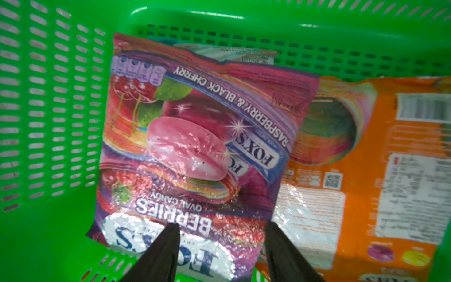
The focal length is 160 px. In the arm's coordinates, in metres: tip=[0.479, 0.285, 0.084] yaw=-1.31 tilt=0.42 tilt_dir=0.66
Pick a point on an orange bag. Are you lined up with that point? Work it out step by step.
Orange bag: at (362, 212)
Going straight down, the gripper lands at: (225, 221)
Gap right in the image ≈ 0.097 m
Gap up in the image ≈ 0.001 m
Image right, in the arm's axes = (cos(yaw), sin(yaw)) = (cos(-1.31), sin(-1.31)) = (0.258, -0.966)
Image up, in the arm's axes = (-sin(yaw), cos(yaw)) = (0.966, 0.258)
Move = gap right × image right + gap up × image up = 0.097 × (0.258, -0.966) + 0.001 × (0.966, 0.258) = (0.026, -0.093) m
Target = tip + move = (0.479, 0.285) + (0.026, -0.093) = (0.505, 0.192) m
Distance to move = √(0.026² + (-0.093)²) = 0.097 m
Lined up (within 0.02 m)? 0.097 ≥ 0.02, so no
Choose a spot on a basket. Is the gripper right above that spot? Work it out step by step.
Basket: at (354, 40)
Going straight down, the gripper lands at: (225, 221)
Gap right in the image ≈ 0.094 m
Gap up in the image ≈ 0.122 m
Image right, in the arm's axes = (cos(yaw), sin(yaw)) = (cos(-1.31), sin(-1.31)) = (0.258, -0.966)
Image up, in the arm's axes = (-sin(yaw), cos(yaw)) = (0.966, 0.258)
Move = gap right × image right + gap up × image up = 0.094 × (0.258, -0.966) + 0.122 × (0.966, 0.258) = (0.142, -0.059) m
Target = tip + move = (0.479, 0.285) + (0.142, -0.059) = (0.621, 0.226) m
Distance to move = √(0.142² + (-0.059)²) = 0.154 m
Lined up (within 0.02 m)? 0.154 ≥ 0.02, so no
